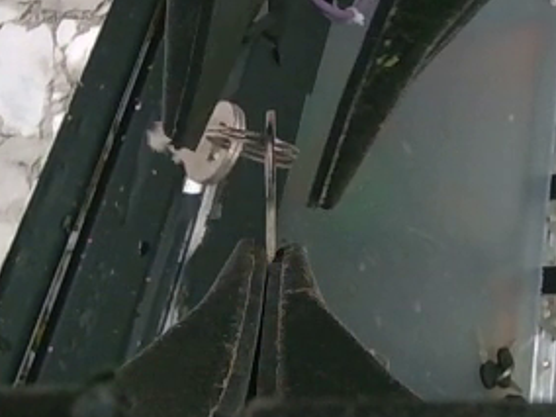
> Is the separation between point (71, 136) and the camera under 20 cm?
nope
> Point (71, 136) is how far from point (500, 392)? Tell me briefly.
The distance separating point (500, 392) and point (71, 136) is roughly 46.9 cm.
> Which lies at a shorter distance from the camera: point (380, 77) or point (455, 63)? Answer in a sentence.
Looking at point (380, 77) and point (455, 63), what sits nearer the lens is point (380, 77).
> How far does point (500, 392) lie from the point of view of this shot? Tell me briefly.
The camera's distance to point (500, 392) comes out to 68.9 cm.
